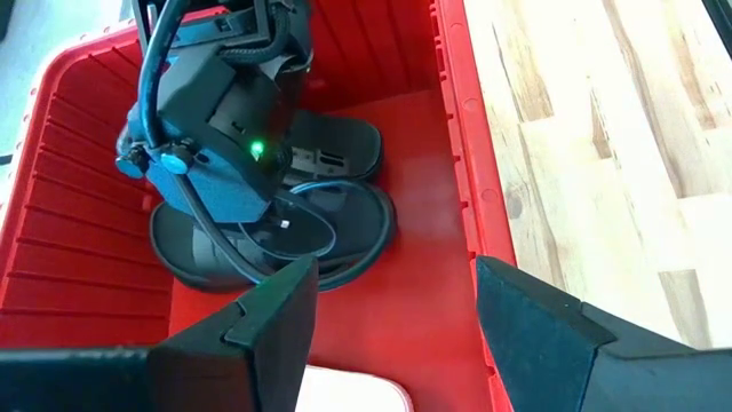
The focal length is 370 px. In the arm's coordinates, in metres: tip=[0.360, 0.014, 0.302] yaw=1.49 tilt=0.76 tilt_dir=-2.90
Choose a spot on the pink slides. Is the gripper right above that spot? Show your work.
Pink slides: at (348, 393)
Where the gripper would land: (465, 329)
Offset right in the image ≈ -0.125 m
Offset up in the image ≈ -0.062 m
Image right, in the arm's axes = (cos(yaw), sin(yaw)) = (cos(1.49), sin(1.49)) = (0.081, 0.997)
Image up, in the arm's axes = (-sin(yaw), cos(yaw)) = (-0.997, 0.081)
Move = offset right · image right + offset up · image up = -0.125 · (0.081, 0.997) + (-0.062) · (-0.997, 0.081) = (0.052, -0.130) m
Goal = tip + move = (0.360, 0.014) + (0.052, -0.130) = (0.412, -0.116) m
Length of the move = √(0.052² + (-0.130)²) = 0.140 m
Lined up (within 0.02 m)? 0.140 ≥ 0.02, so no
